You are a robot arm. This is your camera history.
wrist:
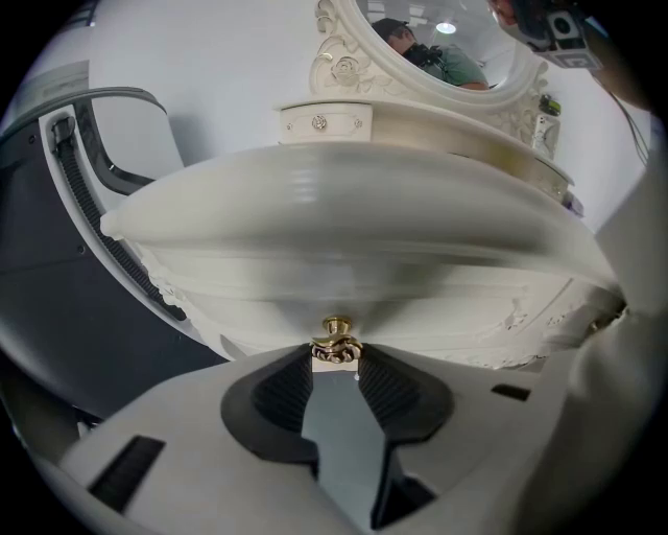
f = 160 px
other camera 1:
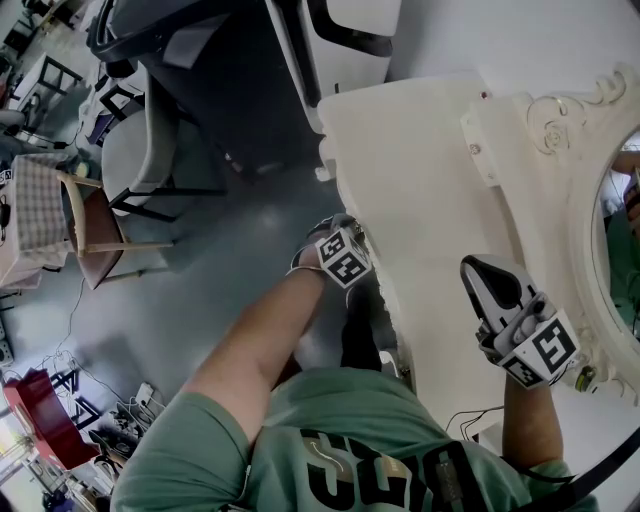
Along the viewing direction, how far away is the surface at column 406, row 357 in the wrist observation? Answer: 6.9 centimeters.
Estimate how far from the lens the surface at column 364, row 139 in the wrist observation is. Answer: 24.1 centimeters.
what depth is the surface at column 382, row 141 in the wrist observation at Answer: 28.4 centimeters.
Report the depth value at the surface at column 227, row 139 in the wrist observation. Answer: 35.8 centimeters.
